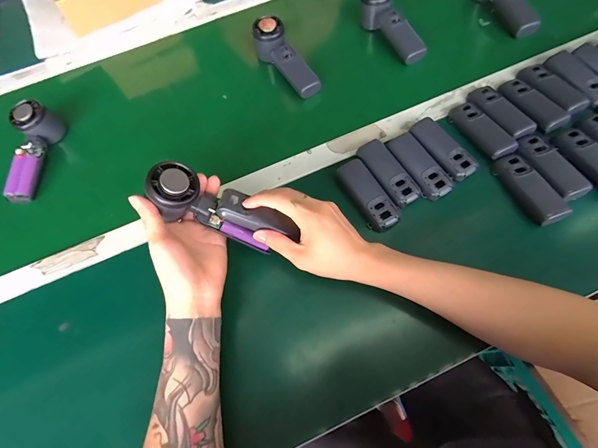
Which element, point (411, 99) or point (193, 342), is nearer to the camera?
point (193, 342)

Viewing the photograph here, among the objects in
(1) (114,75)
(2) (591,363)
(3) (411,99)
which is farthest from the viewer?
(3) (411,99)

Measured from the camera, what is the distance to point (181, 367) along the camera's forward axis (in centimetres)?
30.5

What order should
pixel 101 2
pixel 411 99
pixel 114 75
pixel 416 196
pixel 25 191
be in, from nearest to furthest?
pixel 416 196
pixel 25 191
pixel 101 2
pixel 114 75
pixel 411 99

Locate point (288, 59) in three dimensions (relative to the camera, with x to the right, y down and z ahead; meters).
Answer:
(-0.017, -0.280, 0.532)

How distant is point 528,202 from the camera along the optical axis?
401 millimetres

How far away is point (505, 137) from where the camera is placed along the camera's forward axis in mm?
437

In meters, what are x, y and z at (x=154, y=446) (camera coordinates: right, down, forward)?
(-0.128, 0.198, 0.278)

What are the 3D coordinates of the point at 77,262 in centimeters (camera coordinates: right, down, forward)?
(-30.3, 5.2, 42.7)

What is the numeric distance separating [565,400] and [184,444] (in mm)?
503

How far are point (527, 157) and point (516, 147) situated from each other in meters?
0.020

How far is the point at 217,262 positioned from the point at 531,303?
324 millimetres

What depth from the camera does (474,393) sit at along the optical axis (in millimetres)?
457

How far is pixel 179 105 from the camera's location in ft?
2.789

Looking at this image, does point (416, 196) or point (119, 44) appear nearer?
point (416, 196)

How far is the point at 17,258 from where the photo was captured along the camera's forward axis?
0.738 meters

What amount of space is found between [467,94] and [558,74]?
0.129m

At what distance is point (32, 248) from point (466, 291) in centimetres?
91.2

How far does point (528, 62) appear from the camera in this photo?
507 millimetres

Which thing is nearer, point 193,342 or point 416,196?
point 193,342

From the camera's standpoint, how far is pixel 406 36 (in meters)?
0.535

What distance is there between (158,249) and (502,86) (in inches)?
21.53

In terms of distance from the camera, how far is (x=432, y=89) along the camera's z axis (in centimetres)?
105.9
